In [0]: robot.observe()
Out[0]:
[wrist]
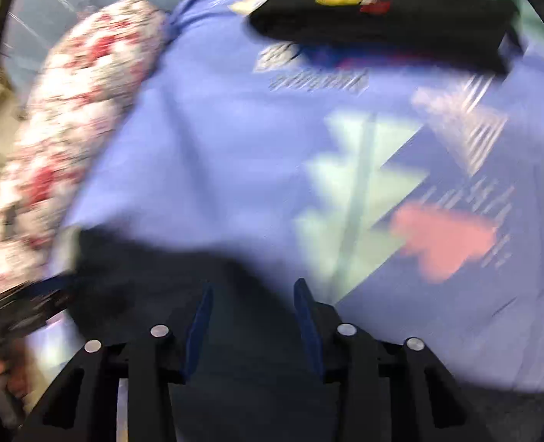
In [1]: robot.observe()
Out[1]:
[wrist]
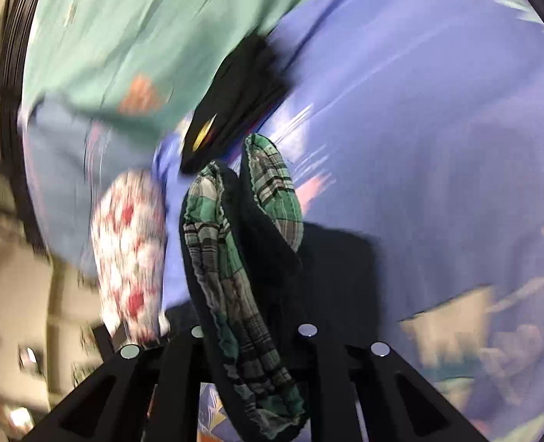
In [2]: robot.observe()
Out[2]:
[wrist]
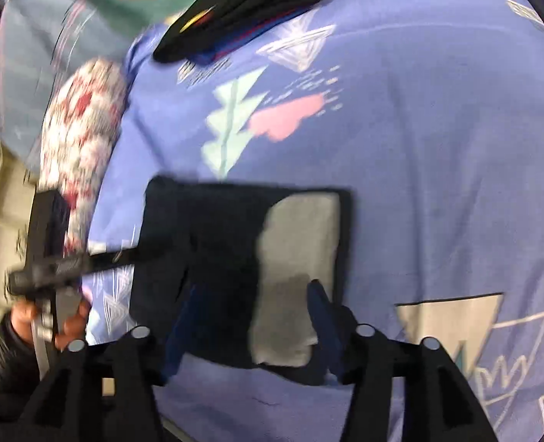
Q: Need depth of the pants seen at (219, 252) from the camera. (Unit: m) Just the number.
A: 0.183
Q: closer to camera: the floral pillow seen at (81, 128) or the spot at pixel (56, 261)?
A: spot at pixel (56, 261)
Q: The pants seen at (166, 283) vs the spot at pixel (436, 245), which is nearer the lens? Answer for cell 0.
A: spot at pixel (436, 245)
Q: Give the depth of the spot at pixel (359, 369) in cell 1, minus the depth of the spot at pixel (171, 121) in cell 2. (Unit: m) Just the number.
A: -0.295
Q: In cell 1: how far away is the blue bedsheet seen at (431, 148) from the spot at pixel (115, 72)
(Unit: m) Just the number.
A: 0.691
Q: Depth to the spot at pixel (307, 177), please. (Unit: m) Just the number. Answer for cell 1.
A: 0.319
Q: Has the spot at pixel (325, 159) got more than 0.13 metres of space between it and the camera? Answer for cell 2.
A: Yes
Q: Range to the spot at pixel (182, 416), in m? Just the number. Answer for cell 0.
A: 0.161
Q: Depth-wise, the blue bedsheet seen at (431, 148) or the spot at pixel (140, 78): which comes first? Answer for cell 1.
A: blue bedsheet seen at (431, 148)
